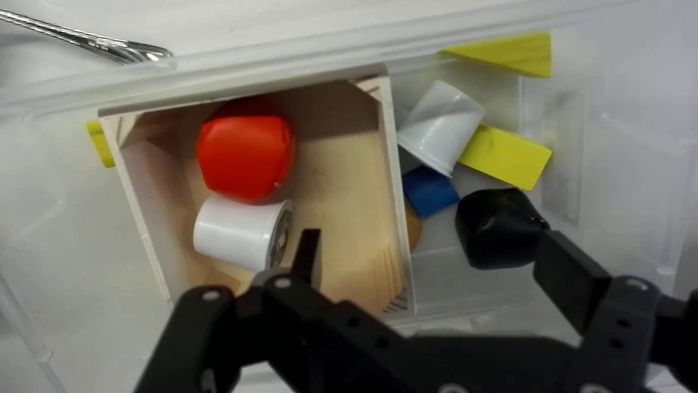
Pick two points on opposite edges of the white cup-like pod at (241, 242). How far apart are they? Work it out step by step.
Real span ≈ 3.6 cm
Edge pixels: (240, 267), (244, 204)
Span in pixels = √((244 - 240)² + (267 - 204)²) = 63 px
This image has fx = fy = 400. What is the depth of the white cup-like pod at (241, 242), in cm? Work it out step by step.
Depth = focal length × real span / span in pixels = 400 × 3.6 / 63 = 22.9 cm
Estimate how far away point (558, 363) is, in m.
0.087
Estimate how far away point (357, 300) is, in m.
0.246
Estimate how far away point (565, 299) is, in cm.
13.8
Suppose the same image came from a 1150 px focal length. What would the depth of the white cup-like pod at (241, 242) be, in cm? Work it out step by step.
Depth = focal length × real span / span in pixels = 1150 × 3.6 / 63 = 65.7 cm
